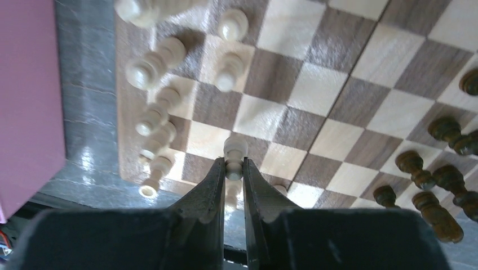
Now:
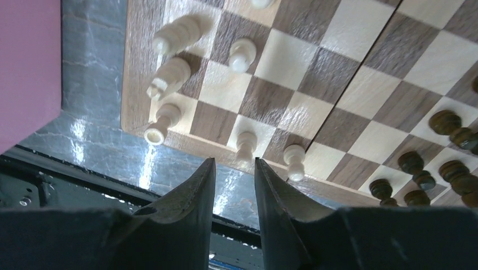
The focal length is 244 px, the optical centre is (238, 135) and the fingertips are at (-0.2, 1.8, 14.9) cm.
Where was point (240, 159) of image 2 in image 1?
[226, 204]
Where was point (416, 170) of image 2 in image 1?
[389, 203]
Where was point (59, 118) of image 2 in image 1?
[65, 166]
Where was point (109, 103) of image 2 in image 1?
[108, 152]
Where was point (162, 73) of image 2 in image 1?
[149, 143]
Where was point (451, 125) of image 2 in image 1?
[413, 166]
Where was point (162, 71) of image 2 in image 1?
[148, 141]
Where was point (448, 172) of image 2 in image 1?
[420, 202]
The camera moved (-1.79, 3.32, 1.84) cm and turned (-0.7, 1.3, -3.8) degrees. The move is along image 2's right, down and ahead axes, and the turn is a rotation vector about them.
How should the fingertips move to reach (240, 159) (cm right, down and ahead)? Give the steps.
Match in image 1: (226, 204)
Lens distortion: small
Without the rotation = (226, 204) rotated by (0.7, -1.3, 3.8) degrees = (216, 200)
Parallax in y = 200 - 159 = 41 px
Pixels from centre = 200 - 135 = 65 px
Depth = (focal length * move down - pixels from centre * move ahead) / parallax = (244 * 3.32 - 65 * 1.84) / 41 = (810.08 - 119.6) / 41 = 690.48 / 41 = 16.8 cm
Right of the camera = (x - centre x) * depth / focal length = (240 - 238) * 16.8 / 244 = 0.1 cm
Down from the camera = (y - centre y) * depth / focal length = (159 - 135) * 16.8 / 244 = 1.7 cm
Offset = (right, down, depth) - fingertips = (0.1, 1.7, 16.8) - (-0.2, 1.8, 14.9) = (0.3, -0.1, 1.9) cm
Between the fingers? maybe
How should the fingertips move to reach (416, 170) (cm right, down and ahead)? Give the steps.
Match in image 1: (389, 203)
Lens distortion: small
Without the rotation = (389, 203) rotated by (0.7, -1.3, 3.8) degrees = (376, 208)
Parallax in x = 376 - 416 = -40 px
Pixels from centre = 376 - 238 = 138 px
Depth = (focal length * move right - pixels from centre * move ahead) / parallax = (244 * (-1.79) - 138 * 1.84) / (-40) = (-436.76 - 253.92) / (-40) = -690.68 / (-40) = 17.3 cm
Right of the camera ~ 12.8 cm
Down from the camera ~ 2.5 cm
Offset = (right, down, depth) - fingertips = (12.8, 2.5, 17.3) - (-0.2, 1.8, 14.9) = (13.0, 0.7, 2.4) cm
Between the fingers? no
